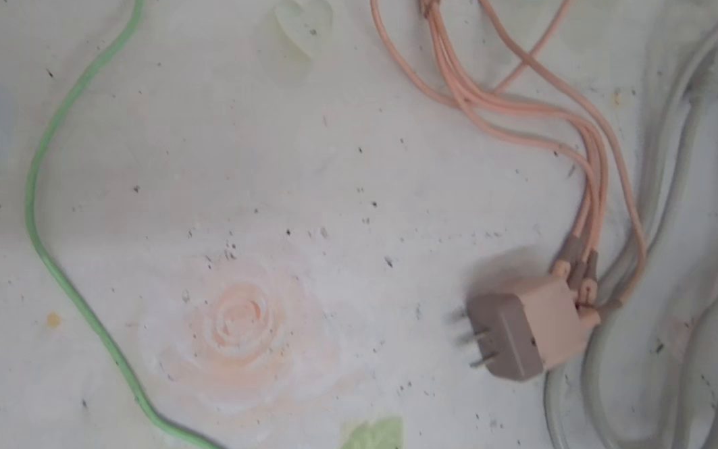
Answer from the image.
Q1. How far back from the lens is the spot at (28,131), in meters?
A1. 0.191 m.

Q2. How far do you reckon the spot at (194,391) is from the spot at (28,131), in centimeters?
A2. Roughly 14.1 cm in a straight line.

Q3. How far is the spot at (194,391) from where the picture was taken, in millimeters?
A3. It's about 204 mm away.

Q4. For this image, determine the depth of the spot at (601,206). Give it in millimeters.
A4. The spot at (601,206) sits about 315 mm away.

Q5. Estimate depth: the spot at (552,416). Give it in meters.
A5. Around 0.278 m.

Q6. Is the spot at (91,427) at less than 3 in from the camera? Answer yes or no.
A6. No

